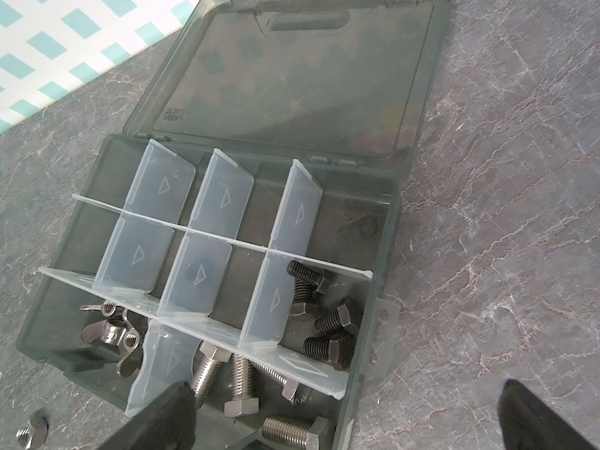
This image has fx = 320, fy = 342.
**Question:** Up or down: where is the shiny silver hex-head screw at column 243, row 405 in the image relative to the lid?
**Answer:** down

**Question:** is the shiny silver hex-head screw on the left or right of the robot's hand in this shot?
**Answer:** left

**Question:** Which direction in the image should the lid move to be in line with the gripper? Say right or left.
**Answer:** right

